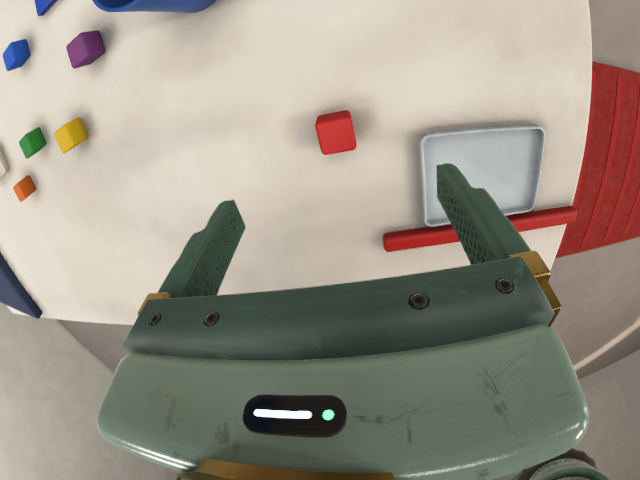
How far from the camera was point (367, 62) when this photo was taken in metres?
0.217

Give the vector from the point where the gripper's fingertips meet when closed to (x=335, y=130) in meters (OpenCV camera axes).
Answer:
(0.005, -0.069, 0.078)

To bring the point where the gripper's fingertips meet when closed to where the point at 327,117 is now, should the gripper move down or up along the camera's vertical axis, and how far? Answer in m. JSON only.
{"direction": "up", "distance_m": 0.083}

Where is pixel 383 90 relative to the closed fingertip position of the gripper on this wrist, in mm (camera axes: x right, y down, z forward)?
(50, -113, 81)

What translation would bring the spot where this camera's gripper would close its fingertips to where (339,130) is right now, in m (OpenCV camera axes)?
(0.009, -0.069, 0.078)

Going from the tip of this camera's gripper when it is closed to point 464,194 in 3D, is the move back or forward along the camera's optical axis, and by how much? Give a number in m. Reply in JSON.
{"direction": "back", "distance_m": 0.042}

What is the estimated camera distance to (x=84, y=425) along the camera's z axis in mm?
2365

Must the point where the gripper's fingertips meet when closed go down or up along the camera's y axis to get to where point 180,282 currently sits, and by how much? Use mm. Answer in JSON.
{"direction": "down", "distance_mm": 40}

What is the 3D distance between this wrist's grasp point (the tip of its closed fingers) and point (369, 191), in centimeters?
15.7

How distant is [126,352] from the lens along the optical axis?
261.9 centimetres

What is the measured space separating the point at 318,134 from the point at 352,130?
29 millimetres

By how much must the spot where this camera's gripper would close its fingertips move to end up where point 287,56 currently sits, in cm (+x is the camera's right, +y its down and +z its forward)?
(-3.7, -14.0, 6.6)

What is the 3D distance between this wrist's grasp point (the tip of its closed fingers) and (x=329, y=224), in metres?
0.178

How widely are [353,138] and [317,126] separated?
0.107ft

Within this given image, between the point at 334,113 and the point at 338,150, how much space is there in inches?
1.43

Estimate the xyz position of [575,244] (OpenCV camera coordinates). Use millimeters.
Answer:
(1628, 29, 1302)

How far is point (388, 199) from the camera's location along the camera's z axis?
30.3 cm

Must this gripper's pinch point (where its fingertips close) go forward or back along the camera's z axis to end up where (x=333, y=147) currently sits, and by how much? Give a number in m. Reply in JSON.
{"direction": "forward", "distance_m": 0.088}

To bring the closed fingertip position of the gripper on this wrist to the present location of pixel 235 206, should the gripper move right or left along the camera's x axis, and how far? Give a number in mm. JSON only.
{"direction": "left", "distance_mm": 56}

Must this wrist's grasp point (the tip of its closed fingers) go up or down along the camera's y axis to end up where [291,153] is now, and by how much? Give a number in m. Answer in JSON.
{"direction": "up", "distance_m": 0.064}
